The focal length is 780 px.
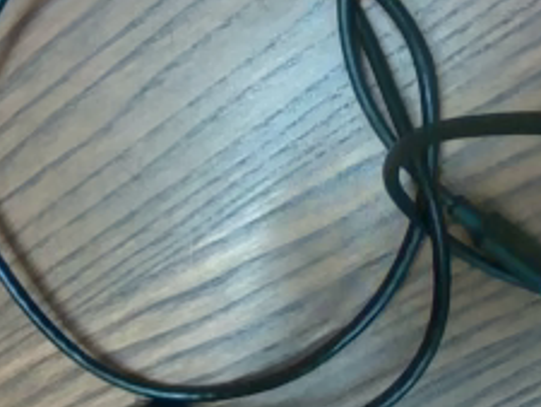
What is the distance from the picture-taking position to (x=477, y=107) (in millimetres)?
227

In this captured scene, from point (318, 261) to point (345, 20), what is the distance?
0.231 feet

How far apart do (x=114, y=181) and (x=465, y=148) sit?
4.26 inches

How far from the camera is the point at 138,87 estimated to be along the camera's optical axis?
0.245m

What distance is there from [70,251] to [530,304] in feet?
0.476

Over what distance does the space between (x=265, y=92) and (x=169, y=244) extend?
2.20 inches

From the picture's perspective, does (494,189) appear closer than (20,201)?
Yes

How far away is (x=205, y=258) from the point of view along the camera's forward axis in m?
0.246

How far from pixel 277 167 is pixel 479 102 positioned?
0.062 m

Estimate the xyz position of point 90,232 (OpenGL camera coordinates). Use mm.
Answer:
(-58, -10, -253)

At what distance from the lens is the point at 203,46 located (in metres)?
0.241

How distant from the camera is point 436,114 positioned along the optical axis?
0.228m

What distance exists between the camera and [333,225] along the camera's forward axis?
9.35 inches

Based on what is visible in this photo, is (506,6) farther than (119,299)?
No

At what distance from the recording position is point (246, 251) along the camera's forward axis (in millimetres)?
243

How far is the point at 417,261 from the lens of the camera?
9.22 inches

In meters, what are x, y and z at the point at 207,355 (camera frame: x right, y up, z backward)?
(-0.020, -0.049, -0.249)

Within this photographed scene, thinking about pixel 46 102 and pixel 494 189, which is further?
pixel 46 102

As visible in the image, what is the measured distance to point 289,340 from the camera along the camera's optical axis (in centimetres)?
24.3

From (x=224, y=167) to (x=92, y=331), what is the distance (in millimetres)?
70

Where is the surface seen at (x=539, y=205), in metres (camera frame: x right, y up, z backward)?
(0.078, -0.001, -0.226)
